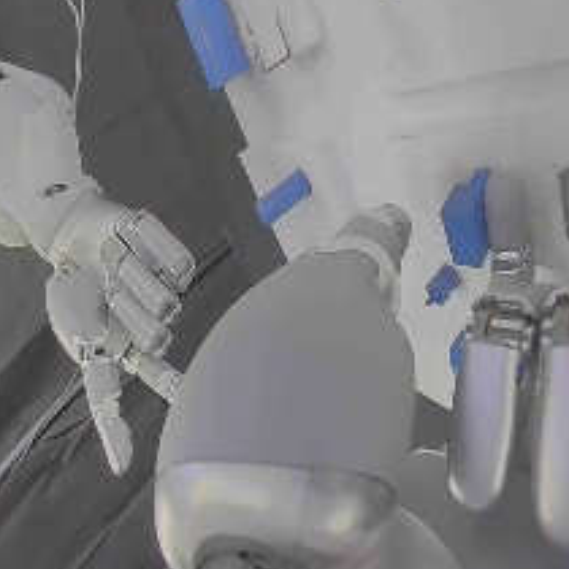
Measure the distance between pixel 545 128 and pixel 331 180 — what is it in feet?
0.48

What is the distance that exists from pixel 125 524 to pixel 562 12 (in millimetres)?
1408

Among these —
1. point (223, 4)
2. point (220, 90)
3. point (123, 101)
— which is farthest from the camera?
point (123, 101)

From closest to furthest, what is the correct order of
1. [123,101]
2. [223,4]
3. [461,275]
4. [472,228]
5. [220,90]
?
[472,228] < [461,275] < [223,4] < [220,90] < [123,101]

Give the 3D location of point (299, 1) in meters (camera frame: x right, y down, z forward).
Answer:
(0.000, -0.110, 0.165)

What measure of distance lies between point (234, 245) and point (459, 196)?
0.62 metres

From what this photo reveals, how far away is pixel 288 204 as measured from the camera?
0.25m

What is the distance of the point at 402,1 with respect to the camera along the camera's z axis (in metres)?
0.11

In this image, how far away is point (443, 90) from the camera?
12.5 centimetres

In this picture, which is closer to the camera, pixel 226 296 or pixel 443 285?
pixel 443 285

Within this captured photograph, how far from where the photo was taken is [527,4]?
0.07 metres

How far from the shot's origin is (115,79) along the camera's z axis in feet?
3.35

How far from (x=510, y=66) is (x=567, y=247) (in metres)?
0.06

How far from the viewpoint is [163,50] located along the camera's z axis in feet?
1.65

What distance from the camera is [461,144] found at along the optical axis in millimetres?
123

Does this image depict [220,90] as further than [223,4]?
Yes

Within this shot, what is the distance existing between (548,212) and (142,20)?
63.5 cm

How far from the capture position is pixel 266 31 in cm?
17.9

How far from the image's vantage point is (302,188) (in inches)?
9.65

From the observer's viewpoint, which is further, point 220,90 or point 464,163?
point 220,90

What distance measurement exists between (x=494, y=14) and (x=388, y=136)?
0.257 ft

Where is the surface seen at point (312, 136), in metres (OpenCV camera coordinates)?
(0.015, -0.073, 0.223)

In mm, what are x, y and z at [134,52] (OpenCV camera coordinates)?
(-483, -521, 1028)
